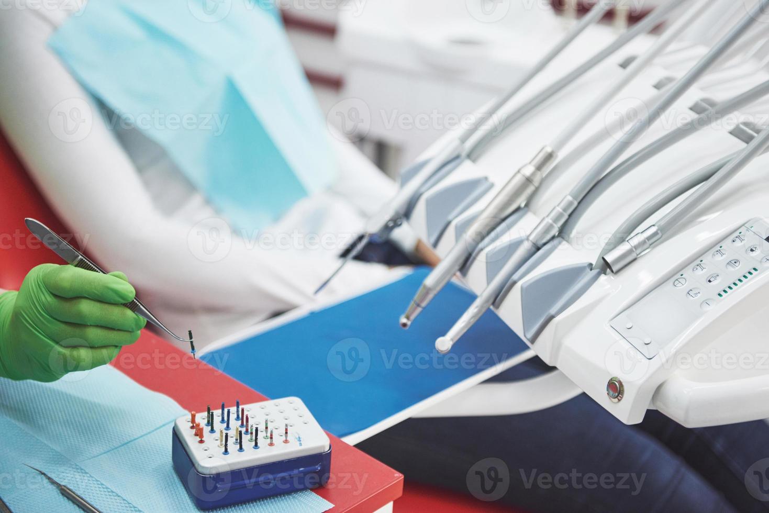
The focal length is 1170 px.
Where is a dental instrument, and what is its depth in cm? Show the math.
Pixel: (93, 267)
Endpoints: (25, 219), (194, 352)
Span in pixels = √((194 − 25)² + (352 − 219)²) = 215 px
Actual span ≈ 13.4 cm
Distance = focal length × actual span ÷ span in pixels = 1170 × 13.4 ÷ 215 = 72.9 cm
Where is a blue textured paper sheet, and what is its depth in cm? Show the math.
Pixel: (367, 355)
Endpoints: (208, 361), (522, 341)
Span in pixels = √((522 − 208)² + (361 − 341)²) = 315 px
Actual span ≈ 25.7 cm
Distance = focal length × actual span ÷ span in pixels = 1170 × 25.7 ÷ 315 = 95.5 cm
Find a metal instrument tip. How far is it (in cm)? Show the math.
Pixel: (347, 259)
Endpoints: (315, 294), (370, 234)
Span in pixels = √((370 − 315)² + (294 − 234)²) = 81 px
Actual span ≈ 6.5 cm
Distance = focal length × actual span ÷ span in pixels = 1170 × 6.5 ÷ 81 = 93.9 cm
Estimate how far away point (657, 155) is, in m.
0.837
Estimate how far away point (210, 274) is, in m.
1.058
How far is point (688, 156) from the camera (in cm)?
82.8
